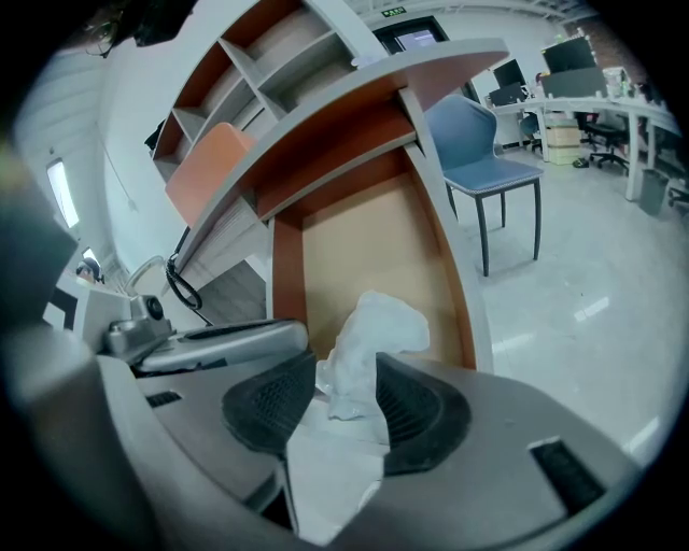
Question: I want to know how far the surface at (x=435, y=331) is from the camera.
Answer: 136 millimetres

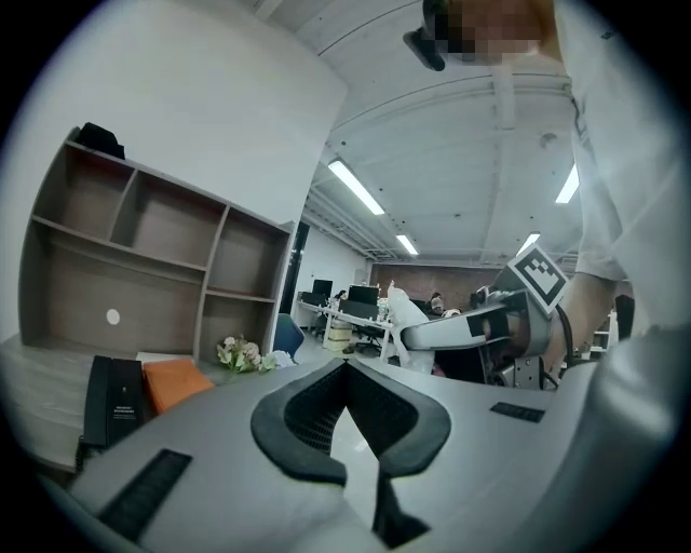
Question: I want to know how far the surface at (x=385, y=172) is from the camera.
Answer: 2086 millimetres

